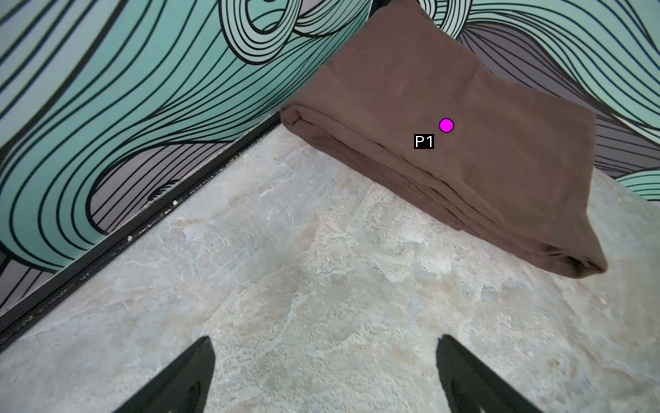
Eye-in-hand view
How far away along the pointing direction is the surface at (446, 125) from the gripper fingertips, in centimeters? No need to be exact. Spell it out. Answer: twenty-three centimetres
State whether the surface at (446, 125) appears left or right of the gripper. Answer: right
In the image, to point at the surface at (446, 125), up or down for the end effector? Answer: up
